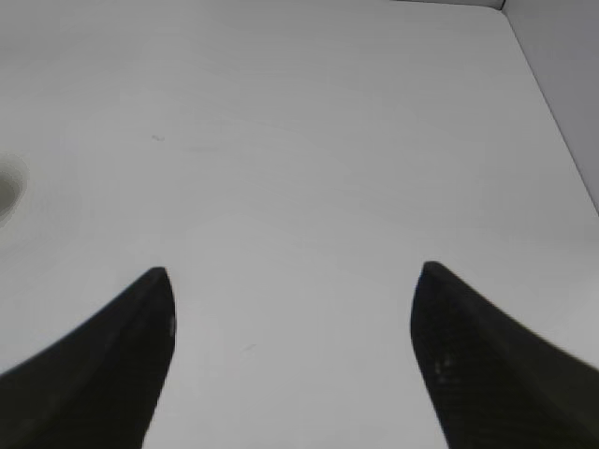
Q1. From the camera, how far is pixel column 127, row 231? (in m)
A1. 0.372 m

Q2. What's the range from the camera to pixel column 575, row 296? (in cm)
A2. 36.0 cm

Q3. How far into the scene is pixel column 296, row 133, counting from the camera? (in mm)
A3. 451 mm

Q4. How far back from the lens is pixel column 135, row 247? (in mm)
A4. 364 mm

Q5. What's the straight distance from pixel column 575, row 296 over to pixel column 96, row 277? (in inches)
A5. 14.4 in

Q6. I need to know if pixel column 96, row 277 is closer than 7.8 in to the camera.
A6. No

